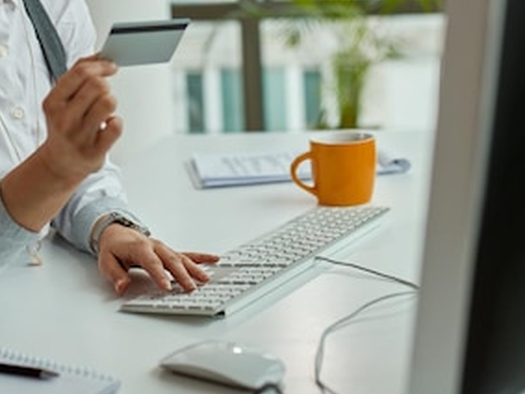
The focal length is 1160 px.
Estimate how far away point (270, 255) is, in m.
1.33
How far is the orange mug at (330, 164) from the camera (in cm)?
161.4
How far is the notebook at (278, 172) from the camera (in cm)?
185.7
